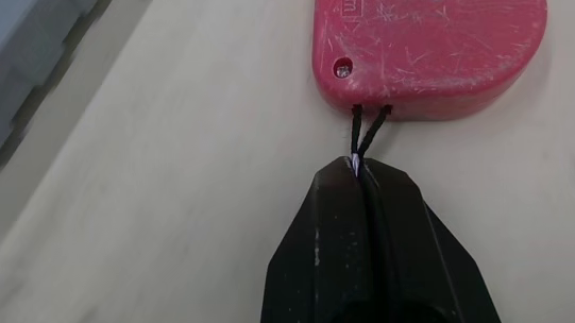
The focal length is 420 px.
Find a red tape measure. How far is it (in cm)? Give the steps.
Location: (428, 9)
Edge pixels: (314, 16), (546, 13)
Apparent span = √((546 - 314)² + (16 - 13)²) = 232 px
Real span ≈ 5.6 cm
Distance from the camera = focal length · real span / apparent span = 420 · 5.6 / 232 = 10.1 cm
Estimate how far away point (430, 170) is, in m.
0.10
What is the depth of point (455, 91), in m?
0.09
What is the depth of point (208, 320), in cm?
9.4
